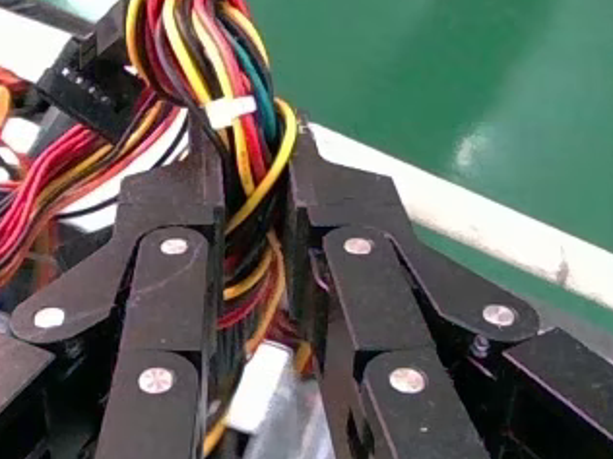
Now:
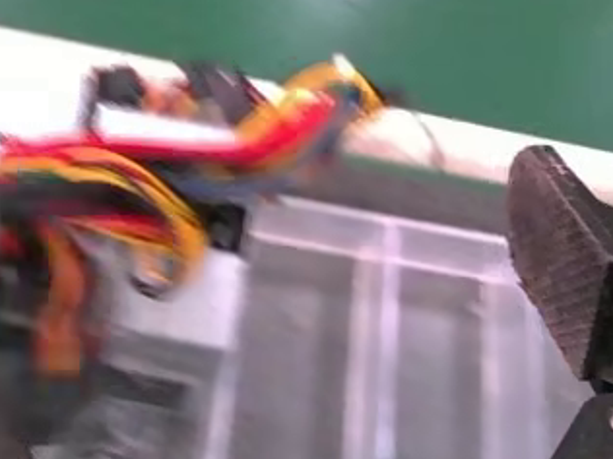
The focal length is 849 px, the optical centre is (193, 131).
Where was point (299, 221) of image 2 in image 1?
hidden
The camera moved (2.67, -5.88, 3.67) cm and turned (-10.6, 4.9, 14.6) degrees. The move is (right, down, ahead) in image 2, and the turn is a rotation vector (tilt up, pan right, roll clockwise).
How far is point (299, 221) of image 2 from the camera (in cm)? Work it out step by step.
Same point in image 1: hidden, so can't triangulate
Depth by eye ~ 40.6 cm
